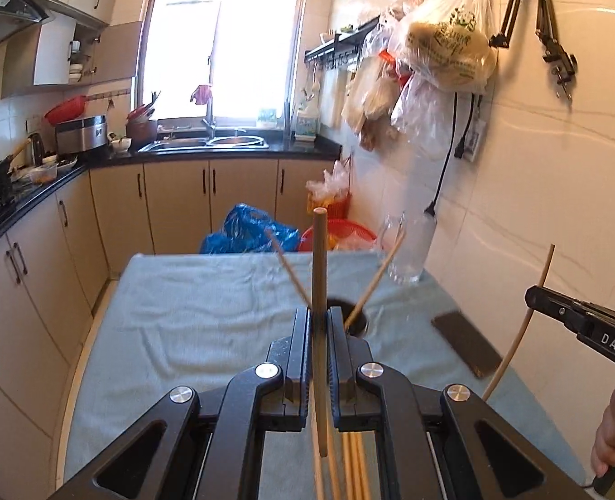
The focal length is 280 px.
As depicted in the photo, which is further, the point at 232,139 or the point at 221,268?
the point at 232,139

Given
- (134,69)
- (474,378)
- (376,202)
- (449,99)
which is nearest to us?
(474,378)

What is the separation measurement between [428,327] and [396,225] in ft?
0.760

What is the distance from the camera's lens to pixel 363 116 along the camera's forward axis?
3.302ft

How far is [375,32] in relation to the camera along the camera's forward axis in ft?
2.315

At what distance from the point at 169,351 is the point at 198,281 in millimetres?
184

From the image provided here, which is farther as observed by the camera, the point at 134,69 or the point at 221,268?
the point at 134,69

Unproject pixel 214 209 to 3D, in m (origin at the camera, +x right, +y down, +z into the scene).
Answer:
(-0.515, -0.220, 1.468)

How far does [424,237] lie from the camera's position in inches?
21.95

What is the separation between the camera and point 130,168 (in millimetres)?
1220

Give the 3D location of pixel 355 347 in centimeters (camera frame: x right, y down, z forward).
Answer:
(1.7, 3.6, 9.7)

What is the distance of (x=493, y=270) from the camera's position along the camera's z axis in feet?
1.890

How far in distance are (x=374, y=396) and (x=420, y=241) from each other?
1.770ft

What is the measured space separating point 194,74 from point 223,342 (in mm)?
1924

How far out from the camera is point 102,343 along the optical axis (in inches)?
13.60

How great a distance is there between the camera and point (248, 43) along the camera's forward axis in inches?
60.98

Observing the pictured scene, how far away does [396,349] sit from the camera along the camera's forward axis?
431mm

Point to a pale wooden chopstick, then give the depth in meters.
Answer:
(320, 286), 0.111 meters
